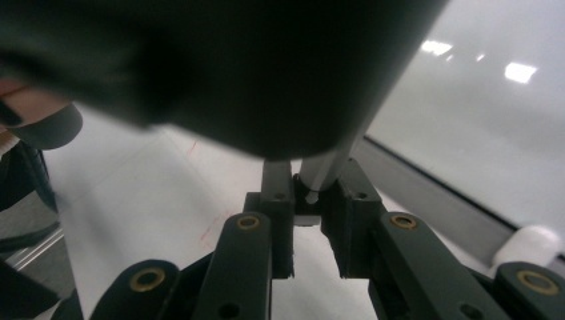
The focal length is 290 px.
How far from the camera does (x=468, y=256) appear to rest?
136mm

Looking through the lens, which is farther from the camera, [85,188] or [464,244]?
[85,188]

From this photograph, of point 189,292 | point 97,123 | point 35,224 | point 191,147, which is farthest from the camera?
point 35,224

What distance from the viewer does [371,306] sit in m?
0.14

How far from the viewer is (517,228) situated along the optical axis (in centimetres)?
11.2

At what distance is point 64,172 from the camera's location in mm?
265

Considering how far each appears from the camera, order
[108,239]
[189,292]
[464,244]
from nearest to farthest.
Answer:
1. [189,292]
2. [464,244]
3. [108,239]

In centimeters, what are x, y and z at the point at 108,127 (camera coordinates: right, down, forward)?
(-17.2, -3.2, 28.7)

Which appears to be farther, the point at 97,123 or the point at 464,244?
the point at 97,123

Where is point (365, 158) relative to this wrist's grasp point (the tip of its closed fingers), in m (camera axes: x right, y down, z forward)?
(0.044, -0.008, 0.070)

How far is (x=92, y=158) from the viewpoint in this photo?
0.27 metres

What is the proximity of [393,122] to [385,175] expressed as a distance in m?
0.04

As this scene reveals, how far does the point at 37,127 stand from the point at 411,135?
6.15 inches

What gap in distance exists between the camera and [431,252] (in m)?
0.06

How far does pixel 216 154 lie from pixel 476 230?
0.17 meters

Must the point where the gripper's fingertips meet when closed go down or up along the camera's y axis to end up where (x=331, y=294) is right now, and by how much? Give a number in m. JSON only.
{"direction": "down", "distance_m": 0.061}

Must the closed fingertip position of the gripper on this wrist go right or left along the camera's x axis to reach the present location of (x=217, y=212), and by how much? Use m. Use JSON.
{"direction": "left", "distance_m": 0.051}

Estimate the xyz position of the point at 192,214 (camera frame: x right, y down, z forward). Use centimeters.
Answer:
(-6.1, 3.7, 19.8)

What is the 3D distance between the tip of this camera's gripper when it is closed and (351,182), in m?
0.03

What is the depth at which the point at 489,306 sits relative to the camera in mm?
47

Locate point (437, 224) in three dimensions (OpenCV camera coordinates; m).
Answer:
(0.080, 0.033, 0.148)

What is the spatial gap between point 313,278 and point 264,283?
10.8 cm

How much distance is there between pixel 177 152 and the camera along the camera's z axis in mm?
237

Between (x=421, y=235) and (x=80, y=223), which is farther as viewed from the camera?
(x=80, y=223)

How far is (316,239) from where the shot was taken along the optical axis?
0.535 ft

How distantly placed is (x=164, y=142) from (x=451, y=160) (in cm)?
21.5
